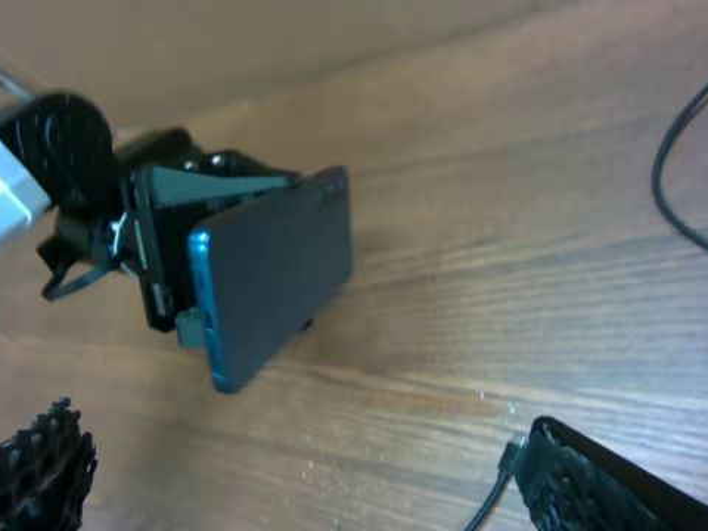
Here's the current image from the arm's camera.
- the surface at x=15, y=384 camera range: 67.2 centimetres
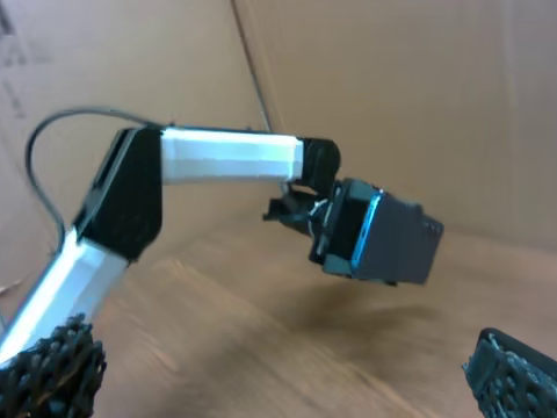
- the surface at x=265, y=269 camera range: 80.2 centimetres
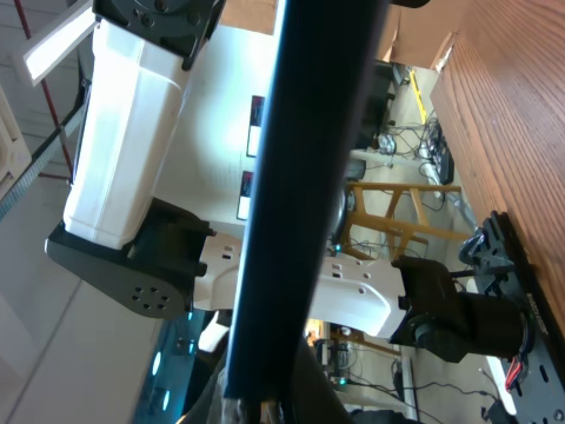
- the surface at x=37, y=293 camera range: 353.6 centimetres
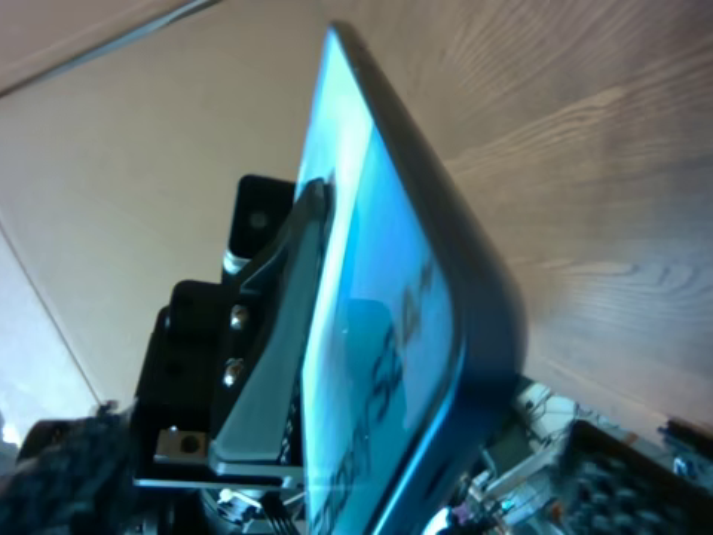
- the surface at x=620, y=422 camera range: 64.8 centimetres
